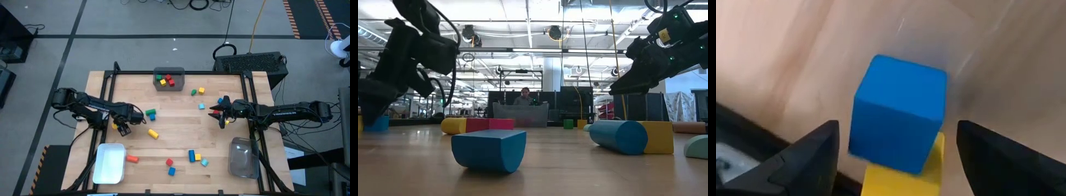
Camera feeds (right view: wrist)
farther from camera: the spot at 857,192 or the yellow cube at 906,184? -> The spot at 857,192.
Quick one: depth of the blue cube at 899,107? [mm] -> 80 millimeters.
Where along the depth axis is the spot at 914,112, counting from the camera? [mm] -> 79 millimeters.
Find the depth of the spot at 879,78. [mm] -> 91 millimeters.
Find the distance between the spot at 1033,80 and the camera. [mm] -> 100 millimeters.
Could you tell me how far apart the yellow cube at 906,184 and the blue cube at 899,107 really are? [mm] -> 35 millimeters.
